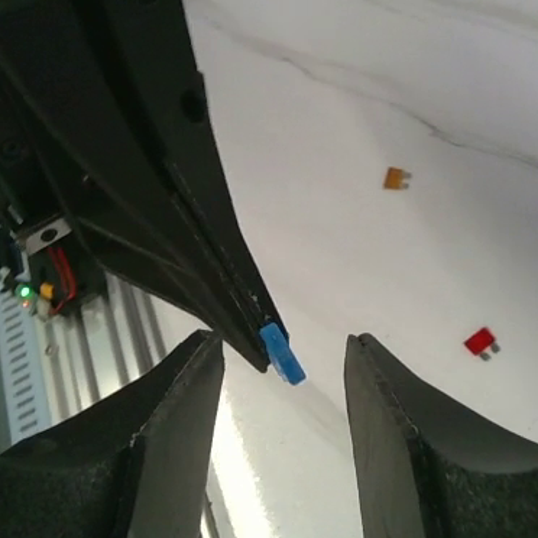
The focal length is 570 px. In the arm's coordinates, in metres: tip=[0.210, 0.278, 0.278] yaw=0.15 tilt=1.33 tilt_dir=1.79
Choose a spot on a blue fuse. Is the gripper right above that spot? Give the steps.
Blue fuse: pixel (284, 360)
Where the gripper would land: (404, 464)
Offset right in the image: about -0.003 m
Offset up in the image: about 0.001 m
Image right, in the arm's axes = (cos(yaw), sin(yaw)) = (cos(0.15), sin(0.15)) = (0.989, 0.149)
Image up, in the arm's axes = (-sin(yaw), cos(yaw)) = (-0.149, 0.989)
Move = offset right * image right + offset up * image up = -0.003 * (0.989, 0.149) + 0.001 * (-0.149, 0.989) = (-0.003, 0.001) m
Goal = tip + move = (0.210, 0.278) + (-0.003, 0.001) = (0.207, 0.279) m
Length of the move = sqrt((-0.003)^2 + 0.001^2) = 0.003 m
Lined up (within 0.02 m)? 0.003 < 0.02, so yes
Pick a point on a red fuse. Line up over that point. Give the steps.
Red fuse: pixel (480, 343)
Where the gripper would land: (404, 464)
Offset right in the image: about 0.060 m
Offset up in the image: about 0.077 m
Image right, in the arm's axes = (cos(yaw), sin(yaw)) = (cos(0.15), sin(0.15)) = (0.989, 0.149)
Image up, in the arm's axes = (-sin(yaw), cos(yaw)) = (-0.149, 0.989)
Move = offset right * image right + offset up * image up = 0.060 * (0.989, 0.149) + 0.077 * (-0.149, 0.989) = (0.048, 0.085) m
Goal = tip + move = (0.210, 0.278) + (0.048, 0.085) = (0.258, 0.363) m
Length of the move = sqrt(0.048^2 + 0.085^2) = 0.098 m
Lined up already (within 0.02 m)? 0.098 >= 0.02, so no
